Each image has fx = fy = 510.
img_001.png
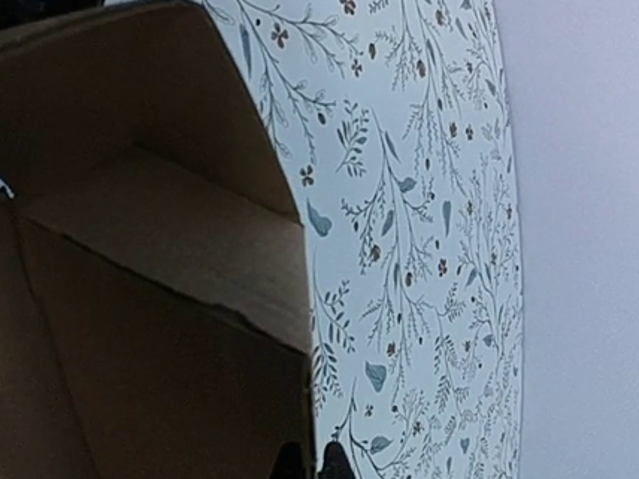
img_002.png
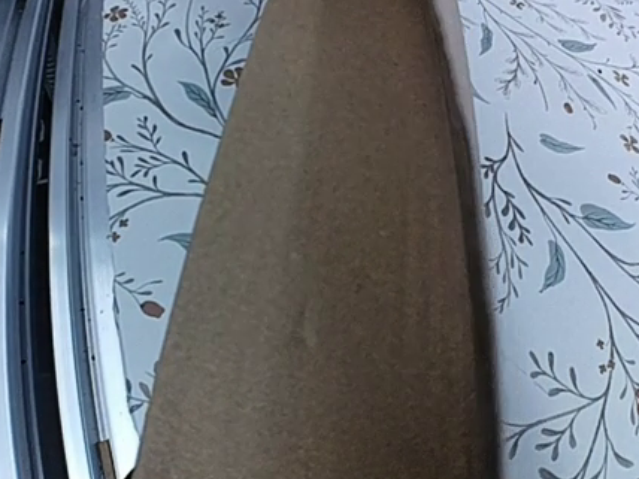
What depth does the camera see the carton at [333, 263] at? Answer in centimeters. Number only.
8.1
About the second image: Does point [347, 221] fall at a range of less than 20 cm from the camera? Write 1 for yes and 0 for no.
1
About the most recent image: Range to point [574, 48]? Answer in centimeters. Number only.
28.5
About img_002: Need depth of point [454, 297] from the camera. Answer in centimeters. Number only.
8.0
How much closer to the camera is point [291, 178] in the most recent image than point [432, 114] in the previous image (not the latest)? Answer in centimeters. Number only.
32.9
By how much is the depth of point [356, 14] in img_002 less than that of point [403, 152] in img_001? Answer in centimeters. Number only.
26.1
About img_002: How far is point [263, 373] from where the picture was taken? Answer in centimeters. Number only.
7.1
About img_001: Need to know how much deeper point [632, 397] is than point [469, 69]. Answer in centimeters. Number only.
8.4
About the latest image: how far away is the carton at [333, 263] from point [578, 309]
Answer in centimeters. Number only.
15.2
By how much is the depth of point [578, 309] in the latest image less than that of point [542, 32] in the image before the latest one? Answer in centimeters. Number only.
34.5
